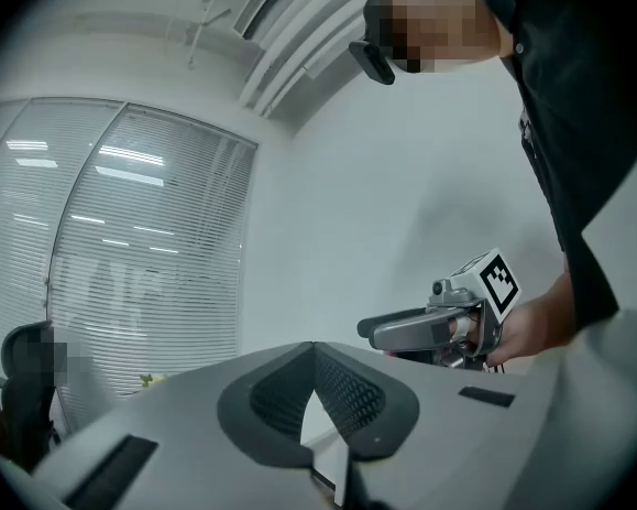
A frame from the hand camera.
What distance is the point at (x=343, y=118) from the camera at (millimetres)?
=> 903 millimetres
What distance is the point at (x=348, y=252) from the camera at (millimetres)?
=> 697 millimetres
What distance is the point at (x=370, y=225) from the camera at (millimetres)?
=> 650 millimetres
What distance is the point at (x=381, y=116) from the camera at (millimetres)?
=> 690 millimetres
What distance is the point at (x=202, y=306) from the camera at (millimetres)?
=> 778 millimetres
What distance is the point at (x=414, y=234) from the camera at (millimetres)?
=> 520 millimetres
